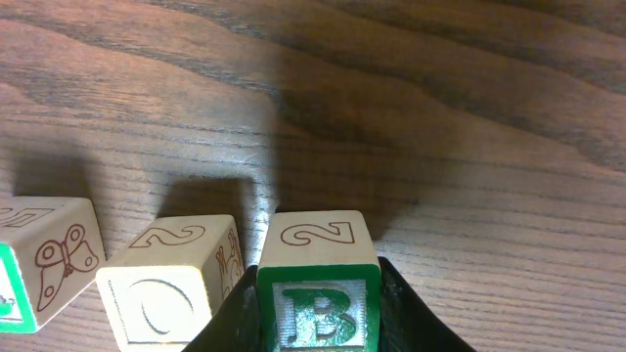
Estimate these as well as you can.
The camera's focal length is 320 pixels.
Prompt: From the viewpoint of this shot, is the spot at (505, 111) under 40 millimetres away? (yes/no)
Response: No.

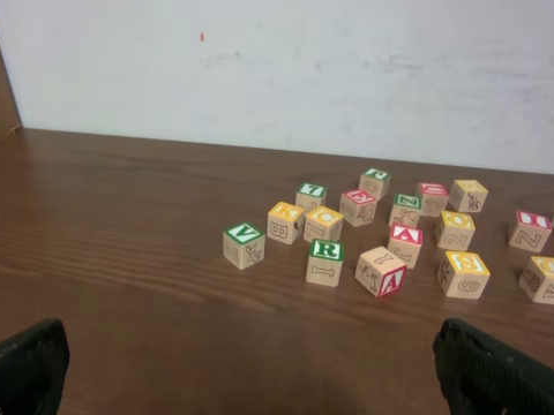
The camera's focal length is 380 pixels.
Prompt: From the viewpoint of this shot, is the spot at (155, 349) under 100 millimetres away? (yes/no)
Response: No.

